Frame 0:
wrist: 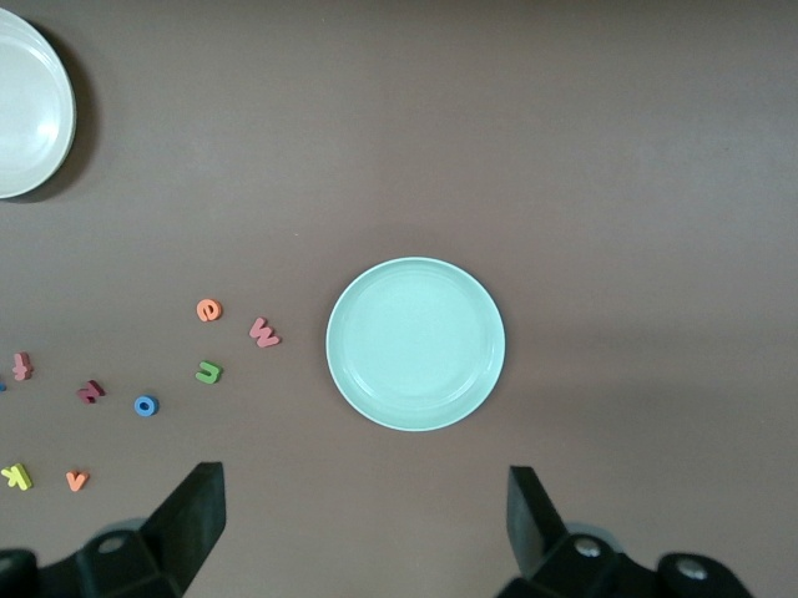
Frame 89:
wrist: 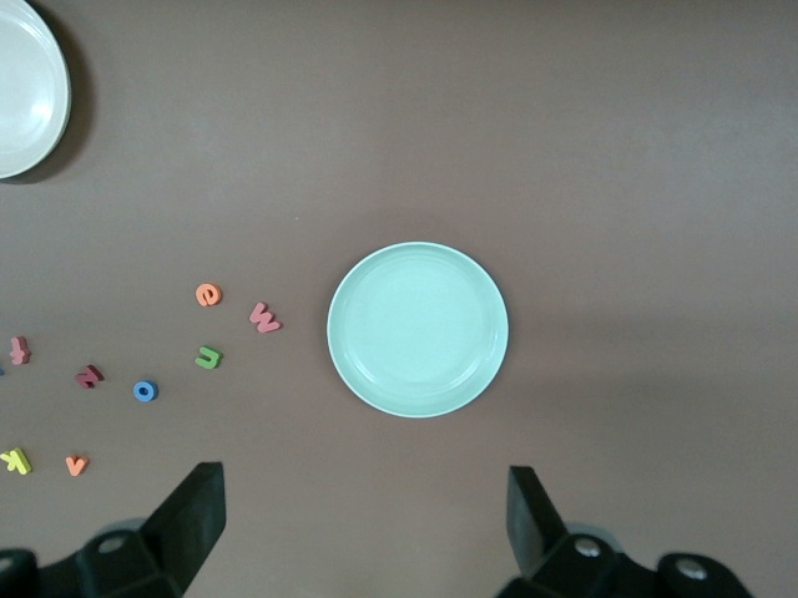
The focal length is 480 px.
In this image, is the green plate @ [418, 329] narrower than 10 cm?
nope
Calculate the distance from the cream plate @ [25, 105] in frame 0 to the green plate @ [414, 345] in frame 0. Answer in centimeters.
50.9
